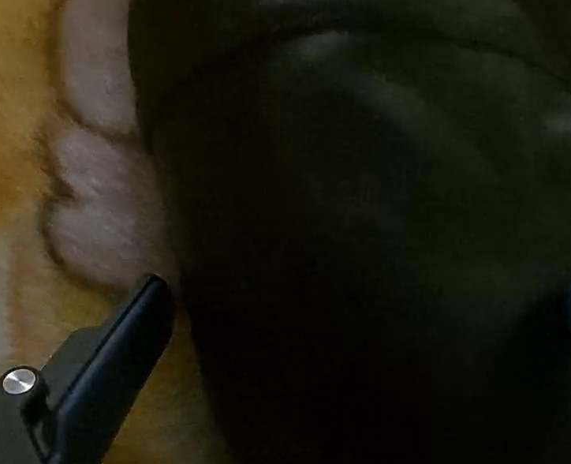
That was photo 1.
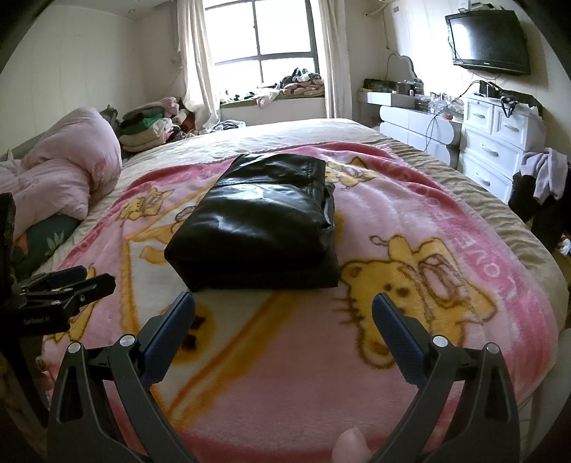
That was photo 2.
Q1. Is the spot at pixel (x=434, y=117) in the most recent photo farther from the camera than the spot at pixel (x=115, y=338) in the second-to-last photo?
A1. Yes.

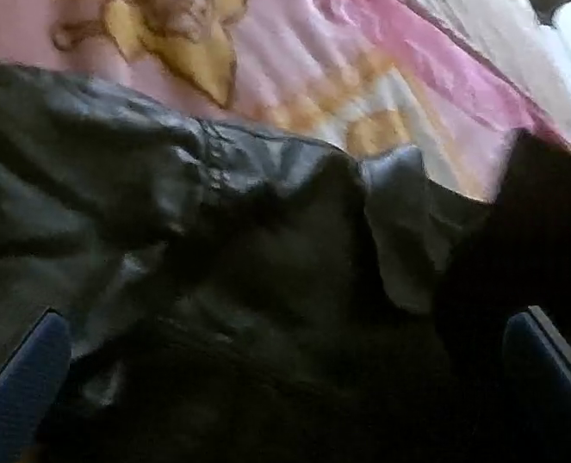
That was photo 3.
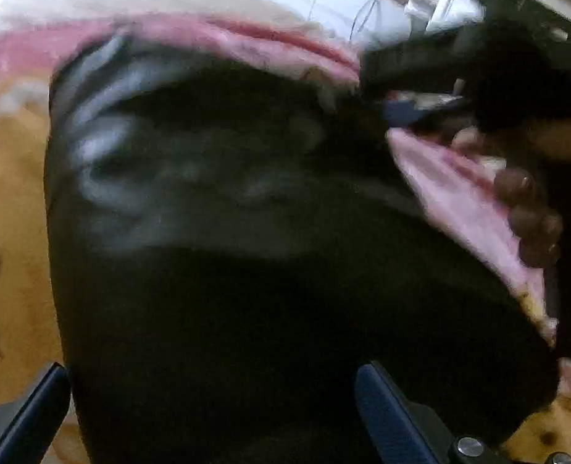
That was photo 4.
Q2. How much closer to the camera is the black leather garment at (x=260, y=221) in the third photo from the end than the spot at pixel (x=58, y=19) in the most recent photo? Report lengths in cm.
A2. 25.9 cm.

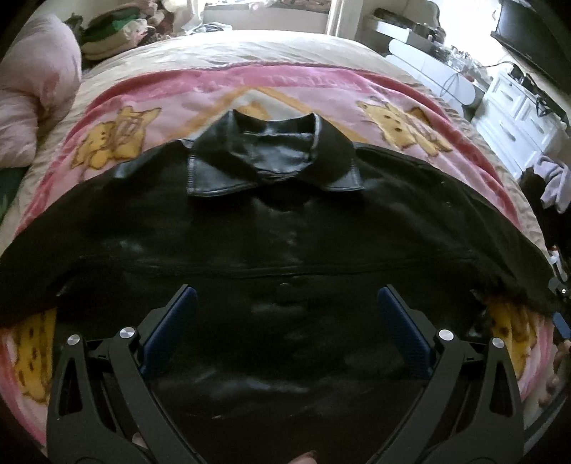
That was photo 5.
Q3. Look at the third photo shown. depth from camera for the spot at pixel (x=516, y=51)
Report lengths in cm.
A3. 95.9 cm.

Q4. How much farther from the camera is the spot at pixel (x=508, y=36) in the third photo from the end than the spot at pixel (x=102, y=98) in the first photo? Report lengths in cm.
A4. 84.7 cm.

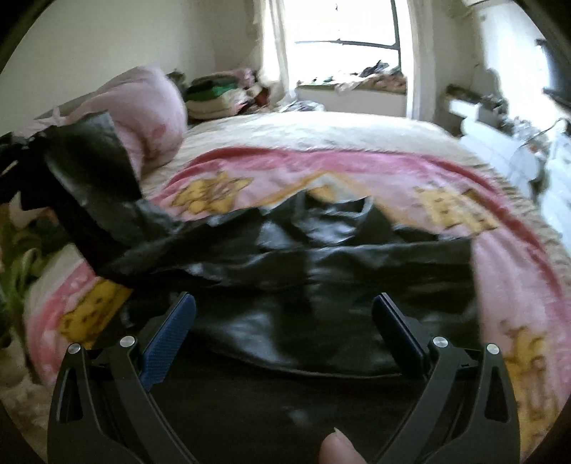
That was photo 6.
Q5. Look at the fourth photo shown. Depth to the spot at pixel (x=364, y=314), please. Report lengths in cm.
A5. 12.7 cm.

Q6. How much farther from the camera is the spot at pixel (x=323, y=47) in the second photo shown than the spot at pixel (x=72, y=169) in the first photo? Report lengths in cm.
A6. 178.5 cm.

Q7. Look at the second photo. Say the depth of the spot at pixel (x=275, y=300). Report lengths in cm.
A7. 24.6 cm.

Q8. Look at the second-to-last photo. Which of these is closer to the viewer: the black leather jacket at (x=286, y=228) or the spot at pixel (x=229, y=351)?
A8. The spot at pixel (x=229, y=351).

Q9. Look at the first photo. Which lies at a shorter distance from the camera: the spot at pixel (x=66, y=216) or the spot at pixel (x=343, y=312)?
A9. The spot at pixel (x=343, y=312).

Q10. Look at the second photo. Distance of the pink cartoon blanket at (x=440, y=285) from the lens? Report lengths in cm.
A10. 21.5 cm.

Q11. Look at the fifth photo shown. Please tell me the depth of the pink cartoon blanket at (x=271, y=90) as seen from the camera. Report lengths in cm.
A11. 37.9 cm.

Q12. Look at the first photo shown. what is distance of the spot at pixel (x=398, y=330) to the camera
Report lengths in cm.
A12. 9.0 cm.

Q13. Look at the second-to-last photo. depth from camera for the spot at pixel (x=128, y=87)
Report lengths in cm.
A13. 37.9 cm.

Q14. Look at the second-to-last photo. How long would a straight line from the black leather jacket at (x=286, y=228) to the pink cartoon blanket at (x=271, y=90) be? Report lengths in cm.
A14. 32.8 cm.

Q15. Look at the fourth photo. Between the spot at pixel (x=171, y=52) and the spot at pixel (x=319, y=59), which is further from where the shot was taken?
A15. The spot at pixel (x=319, y=59).

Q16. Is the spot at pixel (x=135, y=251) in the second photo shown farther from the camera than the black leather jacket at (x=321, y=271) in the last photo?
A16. Yes.

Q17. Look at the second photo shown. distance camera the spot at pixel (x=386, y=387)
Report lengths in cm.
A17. 14.1 cm.

